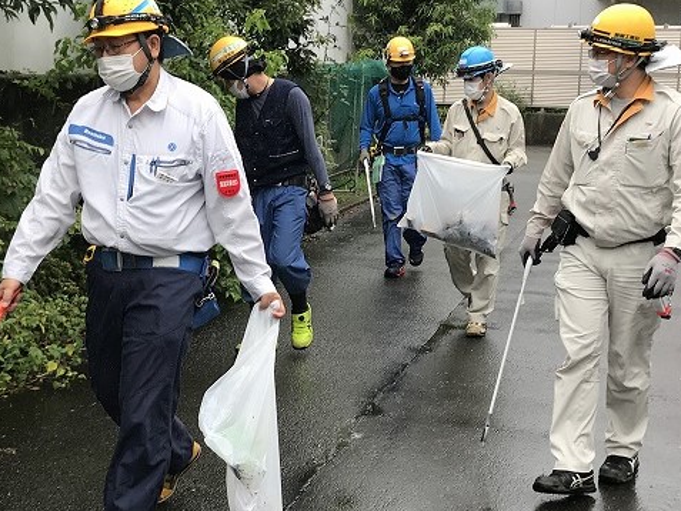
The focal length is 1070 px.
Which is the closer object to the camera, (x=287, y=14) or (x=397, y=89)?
(x=397, y=89)

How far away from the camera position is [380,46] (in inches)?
749

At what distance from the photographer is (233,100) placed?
8703 mm

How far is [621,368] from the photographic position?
4.90 metres

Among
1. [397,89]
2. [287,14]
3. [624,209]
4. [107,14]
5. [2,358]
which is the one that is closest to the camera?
[107,14]

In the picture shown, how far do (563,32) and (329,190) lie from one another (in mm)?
21824

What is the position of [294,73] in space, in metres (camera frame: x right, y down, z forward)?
(-0.57, -2.28, 13.44)

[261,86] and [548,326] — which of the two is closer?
[261,86]

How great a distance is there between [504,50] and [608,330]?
77.9 ft

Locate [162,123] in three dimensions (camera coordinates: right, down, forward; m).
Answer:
(-0.65, -0.48, 3.85)

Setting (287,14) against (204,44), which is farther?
(287,14)

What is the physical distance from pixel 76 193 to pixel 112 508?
3.93ft

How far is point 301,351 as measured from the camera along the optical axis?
6997 mm

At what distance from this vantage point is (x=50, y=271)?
7.24m

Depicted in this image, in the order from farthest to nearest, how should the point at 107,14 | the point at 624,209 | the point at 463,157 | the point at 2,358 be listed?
1. the point at 463,157
2. the point at 2,358
3. the point at 624,209
4. the point at 107,14

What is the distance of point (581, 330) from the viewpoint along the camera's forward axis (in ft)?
15.6

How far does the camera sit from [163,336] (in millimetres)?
3813

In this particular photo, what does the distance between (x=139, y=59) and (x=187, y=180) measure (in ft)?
1.53

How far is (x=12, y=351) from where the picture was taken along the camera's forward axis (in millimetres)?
6020

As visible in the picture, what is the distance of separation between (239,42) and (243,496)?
11.3 ft

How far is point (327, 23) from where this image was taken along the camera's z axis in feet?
57.5

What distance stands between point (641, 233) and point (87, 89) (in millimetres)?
5212

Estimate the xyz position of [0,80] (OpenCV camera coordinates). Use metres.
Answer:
(-2.46, -1.27, 7.66)
